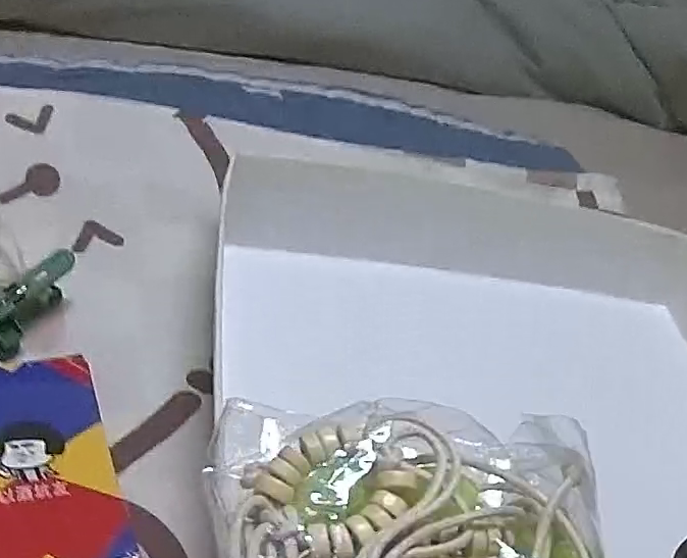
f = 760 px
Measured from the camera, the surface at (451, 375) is 0.329 m away.
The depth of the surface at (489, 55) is 0.615 m.
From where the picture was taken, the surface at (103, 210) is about 0.352 m away.
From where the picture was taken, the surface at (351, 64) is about 0.584 m away.
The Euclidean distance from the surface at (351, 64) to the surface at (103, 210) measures 0.292 m.
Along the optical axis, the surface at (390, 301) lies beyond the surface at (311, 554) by 0.227 m.
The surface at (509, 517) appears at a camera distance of 0.137 m.
